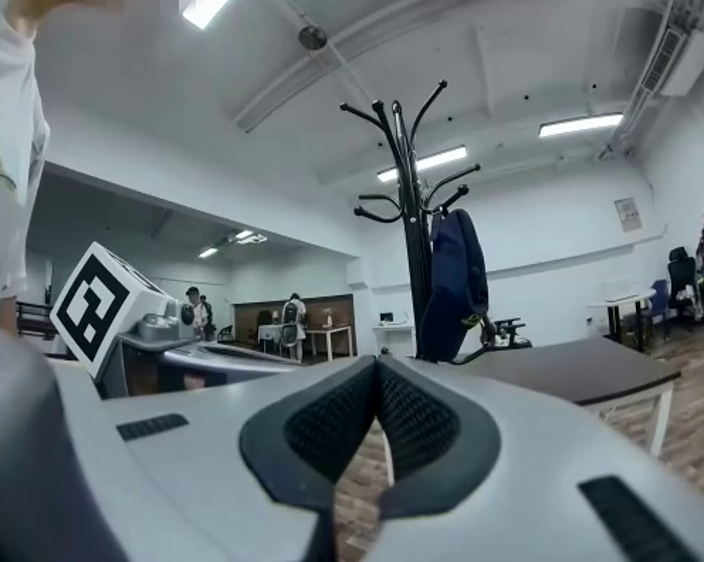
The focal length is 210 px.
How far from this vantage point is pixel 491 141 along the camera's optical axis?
7.663ft

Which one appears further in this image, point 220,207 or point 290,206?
point 290,206

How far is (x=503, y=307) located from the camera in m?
3.136

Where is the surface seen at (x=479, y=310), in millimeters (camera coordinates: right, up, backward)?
(207, -52, -317)

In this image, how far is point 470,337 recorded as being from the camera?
11.158 feet

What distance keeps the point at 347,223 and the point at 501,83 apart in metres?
3.458

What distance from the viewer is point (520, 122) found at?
1835 millimetres

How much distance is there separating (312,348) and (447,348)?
489.3cm

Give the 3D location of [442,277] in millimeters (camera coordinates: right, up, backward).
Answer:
(147, 4, -332)

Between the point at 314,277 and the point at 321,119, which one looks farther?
the point at 314,277

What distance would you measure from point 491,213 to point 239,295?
671.5 centimetres

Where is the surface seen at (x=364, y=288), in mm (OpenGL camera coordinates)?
(245, -163, -4398)

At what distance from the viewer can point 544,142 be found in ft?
7.037

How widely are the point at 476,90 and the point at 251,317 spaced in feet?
23.362

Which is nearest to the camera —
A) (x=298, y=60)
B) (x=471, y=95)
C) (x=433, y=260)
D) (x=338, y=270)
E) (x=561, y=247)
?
(x=433, y=260)

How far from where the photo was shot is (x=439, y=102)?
198.9 centimetres

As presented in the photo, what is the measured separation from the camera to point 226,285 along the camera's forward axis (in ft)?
19.816

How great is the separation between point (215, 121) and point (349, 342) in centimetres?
443.1

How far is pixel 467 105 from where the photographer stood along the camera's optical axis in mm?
1971

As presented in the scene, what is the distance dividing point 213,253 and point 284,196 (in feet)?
13.074

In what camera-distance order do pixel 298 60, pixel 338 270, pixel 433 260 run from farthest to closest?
pixel 338 270 → pixel 298 60 → pixel 433 260

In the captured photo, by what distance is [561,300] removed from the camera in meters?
2.559

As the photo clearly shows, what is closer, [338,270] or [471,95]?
[471,95]
